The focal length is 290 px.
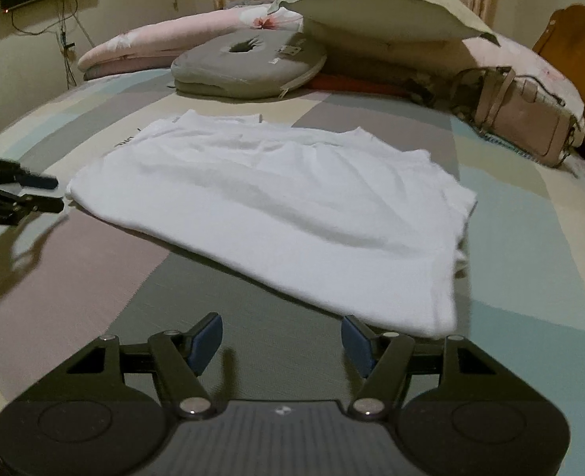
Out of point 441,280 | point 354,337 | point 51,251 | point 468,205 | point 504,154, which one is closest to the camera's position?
point 354,337

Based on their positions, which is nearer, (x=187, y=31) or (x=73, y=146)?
(x=73, y=146)

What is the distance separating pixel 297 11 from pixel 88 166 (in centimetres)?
47.8

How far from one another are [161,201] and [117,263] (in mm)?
82

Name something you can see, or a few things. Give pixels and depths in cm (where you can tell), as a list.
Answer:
- bedspread (531, 225): 26.8 cm
- grey ring cushion (249, 65)
- beige handbag (527, 118)
- white t-shirt (277, 213): 25.7 cm
- pink rolled blanket (154, 45): 77.2 cm
- big pale pillow (376, 10): 41.5 cm

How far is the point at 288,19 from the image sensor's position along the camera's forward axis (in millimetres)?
606

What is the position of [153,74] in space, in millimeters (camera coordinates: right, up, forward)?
(-445, 544, 780)

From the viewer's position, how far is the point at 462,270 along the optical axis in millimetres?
217

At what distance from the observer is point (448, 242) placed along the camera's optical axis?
0.214 m

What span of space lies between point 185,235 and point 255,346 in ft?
0.375

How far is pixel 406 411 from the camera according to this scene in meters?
0.051

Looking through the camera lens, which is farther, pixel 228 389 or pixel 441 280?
pixel 441 280

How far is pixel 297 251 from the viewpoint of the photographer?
8.89 inches

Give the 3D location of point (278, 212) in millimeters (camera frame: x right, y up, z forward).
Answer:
(-12, 22, 257)

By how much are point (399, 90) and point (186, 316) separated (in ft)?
2.029

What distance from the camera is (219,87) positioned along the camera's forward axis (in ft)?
1.648

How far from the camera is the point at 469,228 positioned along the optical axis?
25.6cm

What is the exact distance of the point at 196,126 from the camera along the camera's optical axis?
1.356ft
